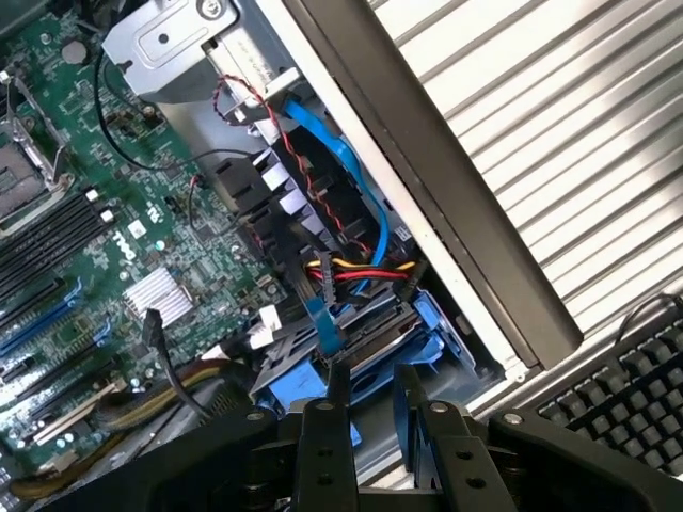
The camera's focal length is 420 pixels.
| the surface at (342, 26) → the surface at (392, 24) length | 8 inches |
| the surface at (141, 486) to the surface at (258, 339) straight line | 9 inches |
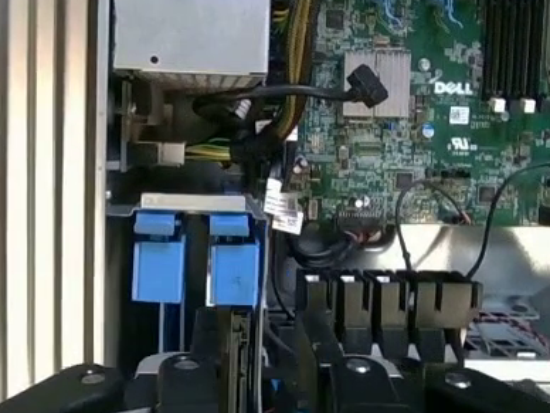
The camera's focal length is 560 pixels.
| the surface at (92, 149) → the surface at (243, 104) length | 4 inches |
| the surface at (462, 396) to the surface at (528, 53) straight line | 13 inches |
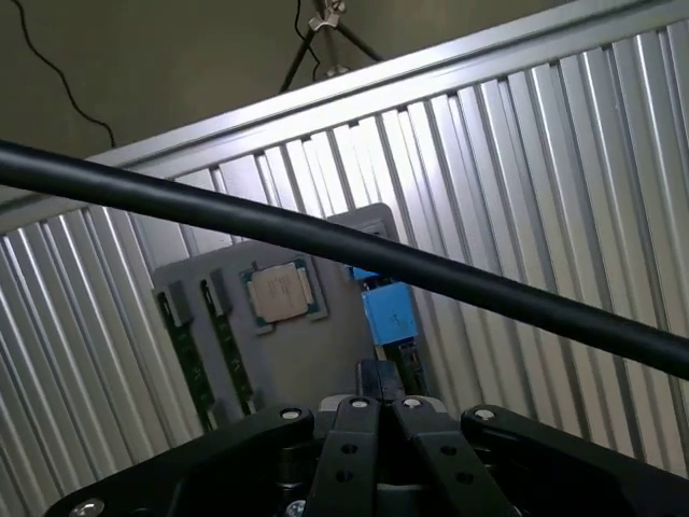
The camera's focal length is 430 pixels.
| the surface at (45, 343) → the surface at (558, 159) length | 18 inches |
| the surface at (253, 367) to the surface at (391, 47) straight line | 41 inches |
